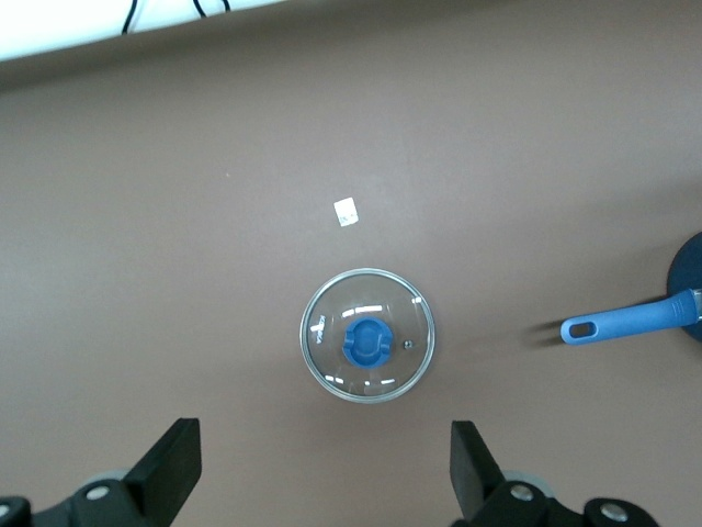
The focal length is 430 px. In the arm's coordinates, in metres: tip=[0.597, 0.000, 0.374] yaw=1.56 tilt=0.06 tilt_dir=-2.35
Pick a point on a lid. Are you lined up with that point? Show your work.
Lid: at (368, 344)
Spot straight below the gripper: (360, 304)
Error right in the image ~ 0.010 m
Error up in the image ~ -0.047 m
Image right, in the arm's axes = (cos(yaw), sin(yaw)) = (cos(1.56), sin(1.56)) = (0.011, 1.000)
Image up, in the arm's axes = (-sin(yaw), cos(yaw)) = (-1.000, 0.011)
Move = error right * image right + error up * image up = 0.010 * (0.011, 1.000) + (-0.047) * (-1.000, 0.011) = (0.047, 0.009) m
Target = tip + move = (0.597, 0.000) + (0.047, 0.009) = (0.644, 0.009) m
Length of the move = sqrt(0.047**2 + 0.009**2) = 0.048 m
Lined up (within 0.02 m)? 0.048 >= 0.02, so no
